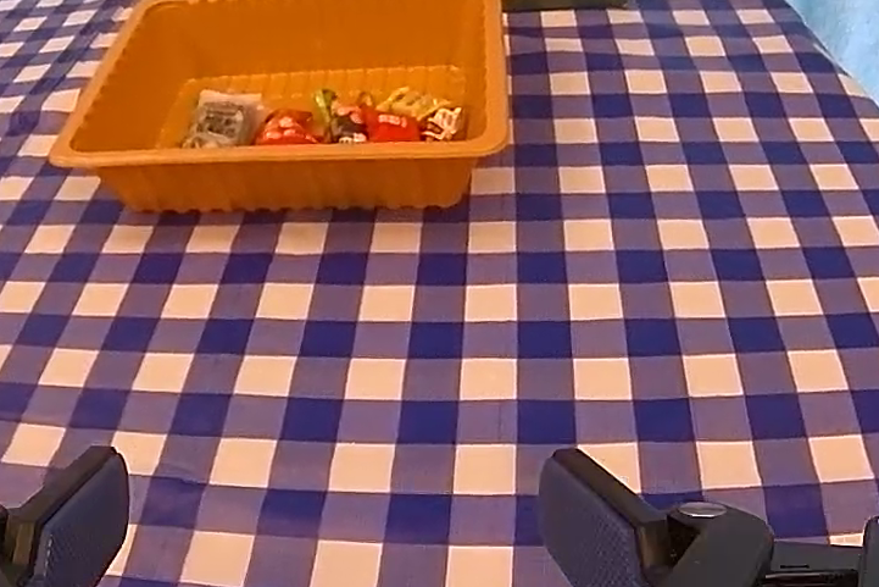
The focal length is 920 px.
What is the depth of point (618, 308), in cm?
46.8
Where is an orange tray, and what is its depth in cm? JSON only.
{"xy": [428, 32], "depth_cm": 65.7}
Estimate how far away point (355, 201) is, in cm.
55.5
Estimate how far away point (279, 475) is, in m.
0.41
